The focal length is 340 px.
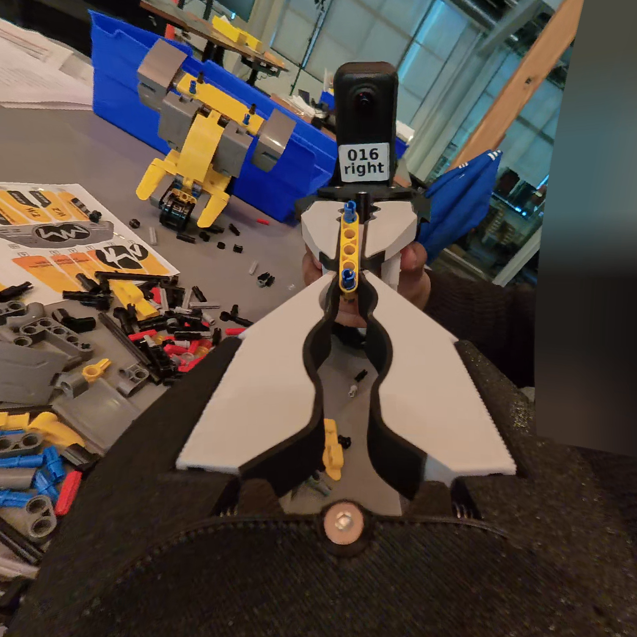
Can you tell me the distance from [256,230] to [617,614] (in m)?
0.412

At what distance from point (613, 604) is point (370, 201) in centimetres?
22.5

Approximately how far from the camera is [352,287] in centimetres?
12.8

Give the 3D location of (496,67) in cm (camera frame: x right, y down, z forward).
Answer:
(263.0, -367.8, 464.4)

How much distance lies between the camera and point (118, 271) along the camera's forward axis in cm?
25.8

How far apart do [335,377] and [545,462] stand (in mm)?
223

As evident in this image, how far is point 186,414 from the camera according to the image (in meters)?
0.077

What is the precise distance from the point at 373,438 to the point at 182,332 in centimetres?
18.8

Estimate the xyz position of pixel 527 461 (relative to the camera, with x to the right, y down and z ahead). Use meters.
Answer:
(0.040, 0.027, 0.062)

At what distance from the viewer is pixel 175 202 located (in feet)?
1.041

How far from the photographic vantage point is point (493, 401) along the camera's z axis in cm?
7.4

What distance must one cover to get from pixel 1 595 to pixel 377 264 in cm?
17.1

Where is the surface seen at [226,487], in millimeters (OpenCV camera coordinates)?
(-16, 30, 63)

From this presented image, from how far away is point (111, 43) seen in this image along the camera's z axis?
1.270 feet

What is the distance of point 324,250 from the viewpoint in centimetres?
15.2

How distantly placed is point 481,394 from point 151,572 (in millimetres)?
68

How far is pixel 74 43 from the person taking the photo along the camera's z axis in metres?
1.650

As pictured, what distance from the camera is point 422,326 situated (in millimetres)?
99
